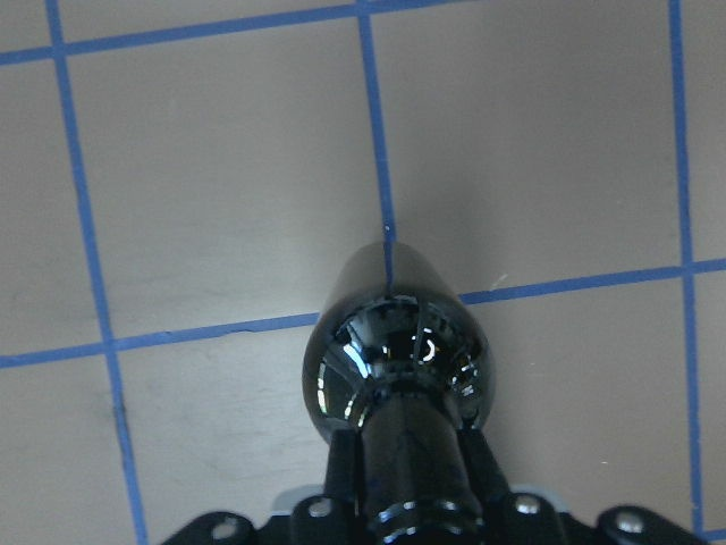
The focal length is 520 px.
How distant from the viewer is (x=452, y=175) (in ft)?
1.387

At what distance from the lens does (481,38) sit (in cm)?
41.1

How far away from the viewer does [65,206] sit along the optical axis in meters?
0.422

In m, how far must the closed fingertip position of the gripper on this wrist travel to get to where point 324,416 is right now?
0.035

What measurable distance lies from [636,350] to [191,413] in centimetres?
37.8

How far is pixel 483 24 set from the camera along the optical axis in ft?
1.346

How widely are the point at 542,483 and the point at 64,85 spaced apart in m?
0.511

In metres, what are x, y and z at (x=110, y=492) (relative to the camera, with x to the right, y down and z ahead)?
(-0.220, 0.189, 0.448)

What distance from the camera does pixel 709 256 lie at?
0.431 m

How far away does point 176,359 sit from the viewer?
1.432ft

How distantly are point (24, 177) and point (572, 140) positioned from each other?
0.440m

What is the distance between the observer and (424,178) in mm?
423

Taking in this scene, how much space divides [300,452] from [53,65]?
37.0cm

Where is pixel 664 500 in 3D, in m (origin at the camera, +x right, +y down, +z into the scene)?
(0.257, 0.198, 0.453)

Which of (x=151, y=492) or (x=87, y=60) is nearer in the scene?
(x=87, y=60)

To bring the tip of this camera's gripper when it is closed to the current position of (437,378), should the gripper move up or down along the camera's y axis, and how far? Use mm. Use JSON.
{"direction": "up", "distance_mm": 24}

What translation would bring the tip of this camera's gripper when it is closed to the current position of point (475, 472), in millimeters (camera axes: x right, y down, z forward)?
(15, -8, -28)

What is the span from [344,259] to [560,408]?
0.728 feet

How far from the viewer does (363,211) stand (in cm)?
42.5

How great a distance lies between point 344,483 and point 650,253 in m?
0.391

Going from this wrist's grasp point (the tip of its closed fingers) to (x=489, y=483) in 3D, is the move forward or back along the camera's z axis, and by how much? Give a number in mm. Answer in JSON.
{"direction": "back", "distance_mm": 35}

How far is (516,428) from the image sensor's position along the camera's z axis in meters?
0.445

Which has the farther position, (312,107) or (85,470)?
(85,470)

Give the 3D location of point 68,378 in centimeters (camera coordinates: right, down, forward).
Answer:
(-25.0, 8.9, 43.7)

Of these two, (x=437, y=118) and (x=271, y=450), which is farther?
(x=271, y=450)
